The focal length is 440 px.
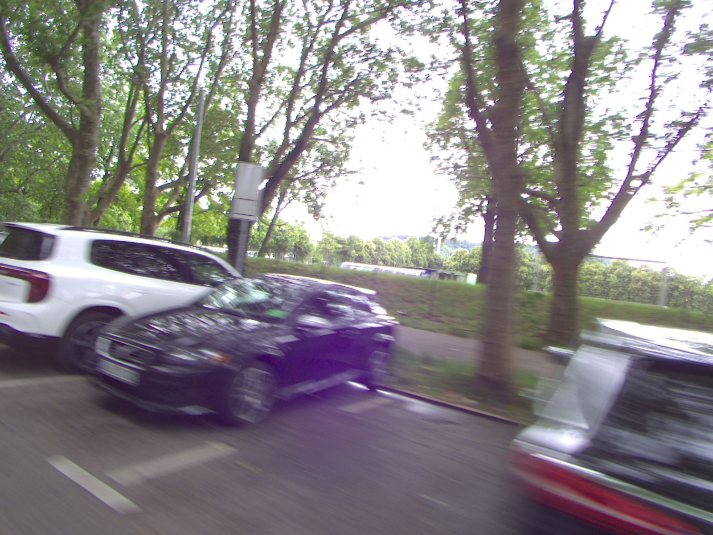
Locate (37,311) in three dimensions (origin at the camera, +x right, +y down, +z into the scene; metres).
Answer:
(-3.39, 0.46, 4.77)

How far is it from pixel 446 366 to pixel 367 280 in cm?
1369

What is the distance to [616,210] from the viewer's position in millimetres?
12559

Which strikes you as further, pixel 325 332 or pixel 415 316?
pixel 415 316

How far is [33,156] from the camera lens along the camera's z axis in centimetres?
4420

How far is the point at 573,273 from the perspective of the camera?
481 inches

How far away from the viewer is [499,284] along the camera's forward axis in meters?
6.45

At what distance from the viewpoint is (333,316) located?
587cm

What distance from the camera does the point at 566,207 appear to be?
1244 cm

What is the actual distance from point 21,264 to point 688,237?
29.3 m

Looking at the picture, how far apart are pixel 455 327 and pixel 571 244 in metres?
4.03

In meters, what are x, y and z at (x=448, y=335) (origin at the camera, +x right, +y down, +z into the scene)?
(2.69, 1.91, 12.70)

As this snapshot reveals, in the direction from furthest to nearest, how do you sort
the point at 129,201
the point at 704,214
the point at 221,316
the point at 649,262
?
1. the point at 129,201
2. the point at 704,214
3. the point at 649,262
4. the point at 221,316

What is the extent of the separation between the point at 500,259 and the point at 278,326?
11.5 feet

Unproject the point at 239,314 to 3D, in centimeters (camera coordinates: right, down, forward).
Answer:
(-124, 49, 471)

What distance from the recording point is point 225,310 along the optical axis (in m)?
4.82

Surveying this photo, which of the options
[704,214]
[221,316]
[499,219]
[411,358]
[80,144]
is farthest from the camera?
[704,214]

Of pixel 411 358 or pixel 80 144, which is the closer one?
pixel 411 358

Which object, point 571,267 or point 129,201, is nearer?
point 571,267

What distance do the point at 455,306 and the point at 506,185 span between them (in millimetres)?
11561

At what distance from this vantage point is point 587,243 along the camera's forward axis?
39.7 feet

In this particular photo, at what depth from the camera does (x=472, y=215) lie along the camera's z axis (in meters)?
28.8

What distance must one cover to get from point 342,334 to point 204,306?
1604 mm
